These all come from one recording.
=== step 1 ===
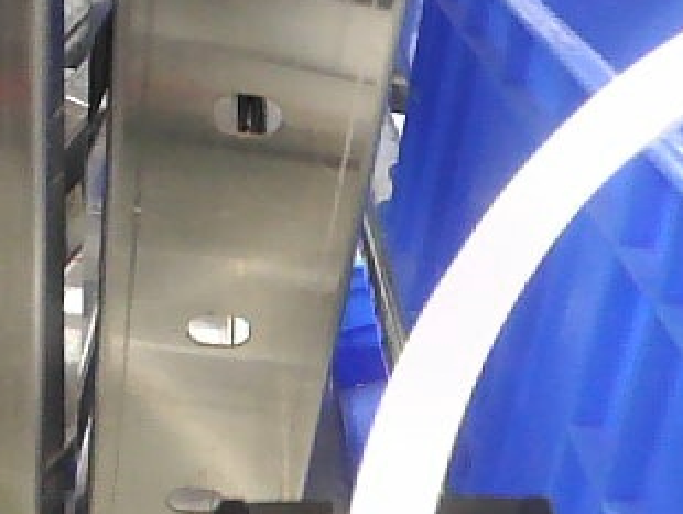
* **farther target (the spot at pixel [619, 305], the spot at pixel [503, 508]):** the spot at pixel [619, 305]
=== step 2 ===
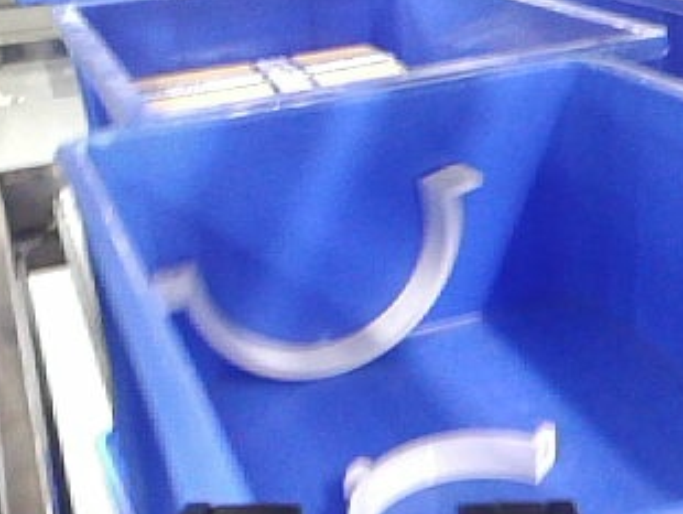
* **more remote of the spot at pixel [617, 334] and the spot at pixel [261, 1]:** the spot at pixel [261, 1]
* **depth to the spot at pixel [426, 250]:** 25.7 in
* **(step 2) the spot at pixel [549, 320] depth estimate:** 26.1 in
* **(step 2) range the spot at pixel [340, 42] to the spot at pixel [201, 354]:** 21.2 in
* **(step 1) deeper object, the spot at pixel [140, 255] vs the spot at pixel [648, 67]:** the spot at pixel [140, 255]
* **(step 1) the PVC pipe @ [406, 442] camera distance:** 4.3 in
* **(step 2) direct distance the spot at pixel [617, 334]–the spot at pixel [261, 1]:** 21.6 in
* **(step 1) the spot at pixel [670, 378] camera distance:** 8.8 in
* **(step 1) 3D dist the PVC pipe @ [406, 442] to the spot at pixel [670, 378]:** 5.1 in
